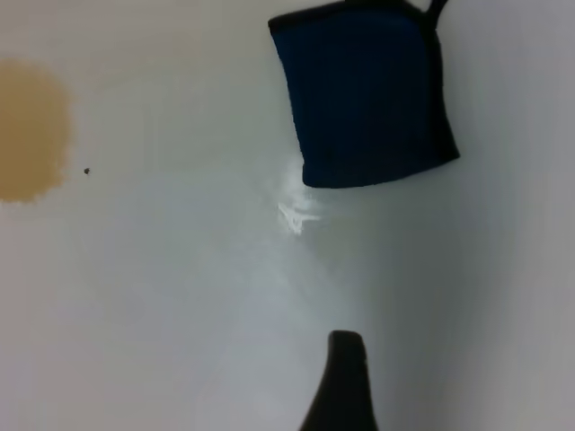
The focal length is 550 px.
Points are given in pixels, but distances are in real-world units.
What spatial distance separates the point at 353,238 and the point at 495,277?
0.326 ft

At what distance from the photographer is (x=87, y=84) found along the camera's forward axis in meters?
0.390

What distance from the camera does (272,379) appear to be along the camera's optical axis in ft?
1.255

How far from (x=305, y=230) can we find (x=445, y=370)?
0.135 m

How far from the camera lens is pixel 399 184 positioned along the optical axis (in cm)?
37.8

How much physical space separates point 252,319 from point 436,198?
0.152m

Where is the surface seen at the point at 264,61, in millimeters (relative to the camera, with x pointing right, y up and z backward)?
(-13, 111, -384)

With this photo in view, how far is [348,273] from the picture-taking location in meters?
0.379

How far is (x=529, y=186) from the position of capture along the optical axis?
374 millimetres

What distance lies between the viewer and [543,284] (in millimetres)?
373

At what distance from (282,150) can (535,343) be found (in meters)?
0.216

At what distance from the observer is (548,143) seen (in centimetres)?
37.4

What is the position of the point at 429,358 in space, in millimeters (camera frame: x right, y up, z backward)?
(100, -95, -377)

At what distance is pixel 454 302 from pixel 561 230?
0.285 feet

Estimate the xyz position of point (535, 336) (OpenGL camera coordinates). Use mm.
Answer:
(171, -79, -373)

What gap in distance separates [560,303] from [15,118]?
398 mm

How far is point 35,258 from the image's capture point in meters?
0.390

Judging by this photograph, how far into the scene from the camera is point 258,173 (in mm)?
383
